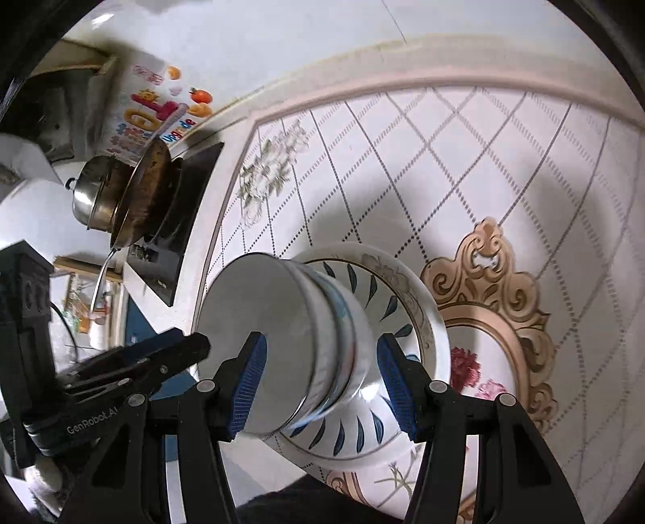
Going straight from the black hob located at column 177, row 226 to the spot at column 406, row 196 covers fifty-one centimetres.
The depth of the spot at column 505, row 150 is eighteen centimetres.
The patterned tabletop located at column 503, row 161 and the wok located at column 147, row 194 sit about fifty-eight centimetres from each other.
The spot at column 358, row 178 and the spot at column 505, row 150 are seventeen centimetres apart.
How much farther the black hob located at column 177, row 226 is than the patterned tabletop located at column 503, row 161 from the camera: thirty-four centimetres.
The spot at column 347, row 62 lies at a distance from the spot at column 452, row 125 of about nineteen centimetres.
